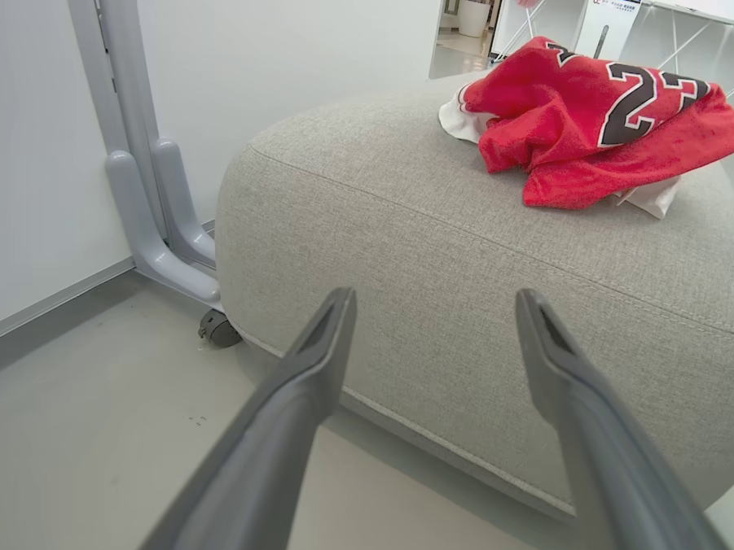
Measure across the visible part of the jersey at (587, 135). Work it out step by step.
True size ~ 21.6 cm
Endpoints: (452, 98), (701, 167)
Size in pixels = sqrt((701 - 452)**2 + (167 - 98)**2) = 258 px
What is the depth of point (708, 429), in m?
0.278
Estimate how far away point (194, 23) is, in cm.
52.6
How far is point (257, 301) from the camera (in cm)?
41.1
